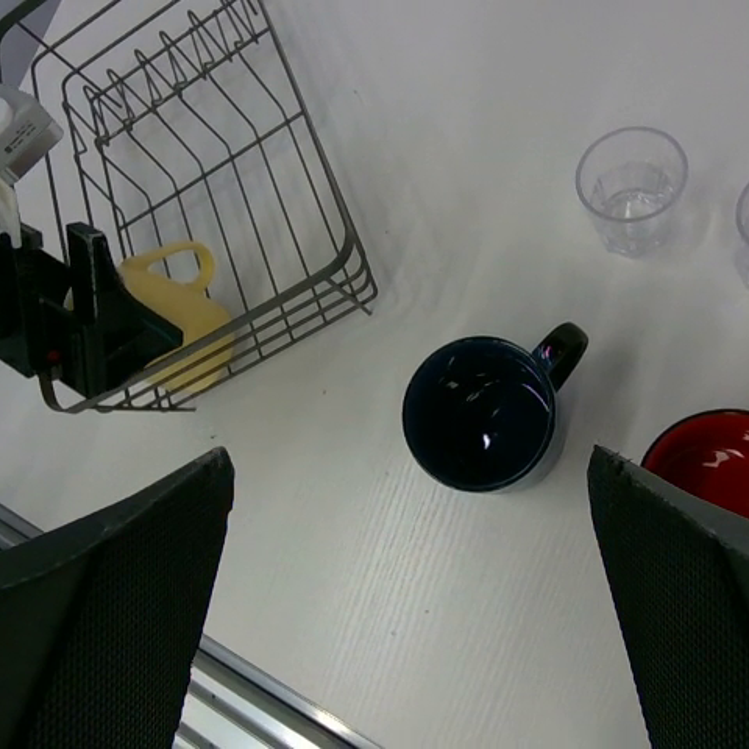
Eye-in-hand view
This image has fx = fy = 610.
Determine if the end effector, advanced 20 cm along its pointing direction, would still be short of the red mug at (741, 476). no
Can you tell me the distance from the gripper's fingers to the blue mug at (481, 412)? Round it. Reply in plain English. The gap from the gripper tips to the blue mug at (481, 412) is around 27 cm.
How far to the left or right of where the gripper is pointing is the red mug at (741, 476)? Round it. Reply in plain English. The horizontal offset in the image from the tool tip to the red mug at (741, 476) is 19 cm to the right.
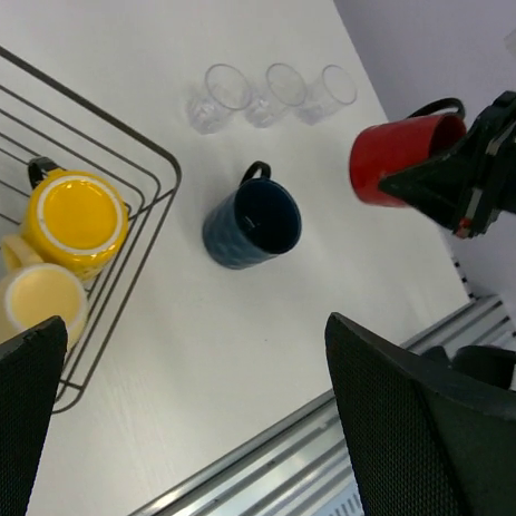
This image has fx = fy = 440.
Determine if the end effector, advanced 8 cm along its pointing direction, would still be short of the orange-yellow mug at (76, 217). yes
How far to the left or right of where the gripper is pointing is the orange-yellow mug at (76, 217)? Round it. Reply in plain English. The horizontal offset in the image from the tool tip to the orange-yellow mug at (76, 217) is 10 cm to the left.
